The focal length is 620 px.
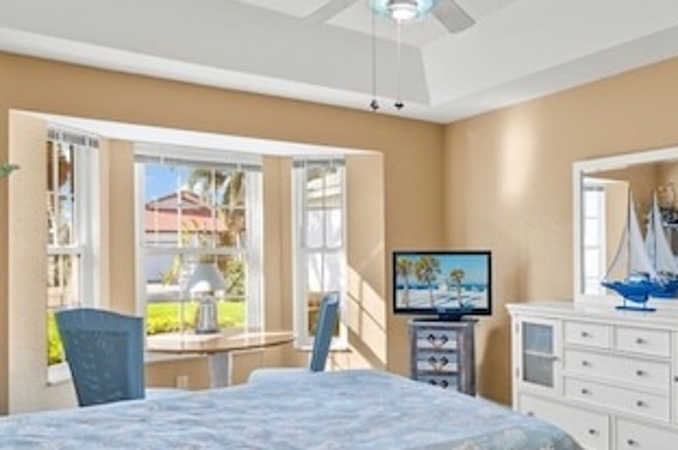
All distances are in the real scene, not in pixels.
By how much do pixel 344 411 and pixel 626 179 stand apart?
7.94ft

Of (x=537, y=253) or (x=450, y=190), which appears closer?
(x=537, y=253)

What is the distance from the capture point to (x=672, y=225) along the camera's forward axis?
3.28 m

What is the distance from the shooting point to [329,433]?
204cm

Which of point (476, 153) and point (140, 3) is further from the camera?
point (476, 153)

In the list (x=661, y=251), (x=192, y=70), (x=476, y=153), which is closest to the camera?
(x=661, y=251)

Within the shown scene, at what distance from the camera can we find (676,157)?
3275 mm

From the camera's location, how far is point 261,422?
2.25m

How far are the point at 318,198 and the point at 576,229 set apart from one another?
231cm

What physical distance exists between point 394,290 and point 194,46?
7.04 feet

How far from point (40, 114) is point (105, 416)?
2257 mm

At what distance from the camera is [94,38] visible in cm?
370

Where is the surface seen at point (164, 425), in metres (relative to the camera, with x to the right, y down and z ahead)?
(-0.59, 0.71, 2.31)

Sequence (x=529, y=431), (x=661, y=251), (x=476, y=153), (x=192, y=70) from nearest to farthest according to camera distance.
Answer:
1. (x=529, y=431)
2. (x=661, y=251)
3. (x=192, y=70)
4. (x=476, y=153)

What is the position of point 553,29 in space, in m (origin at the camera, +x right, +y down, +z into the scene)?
(1.27, -1.15, 3.55)

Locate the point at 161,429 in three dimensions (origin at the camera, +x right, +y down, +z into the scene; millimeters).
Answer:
(-585, 711, 2258)

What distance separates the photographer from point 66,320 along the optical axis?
11.4 ft

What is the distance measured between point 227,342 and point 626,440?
2529mm

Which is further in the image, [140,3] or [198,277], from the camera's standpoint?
[198,277]

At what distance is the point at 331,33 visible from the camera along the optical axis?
13.9ft

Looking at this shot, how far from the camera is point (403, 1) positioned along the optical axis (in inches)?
96.0

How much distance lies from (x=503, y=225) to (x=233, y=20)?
2.38 metres

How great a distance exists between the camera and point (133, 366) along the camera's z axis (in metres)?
3.36
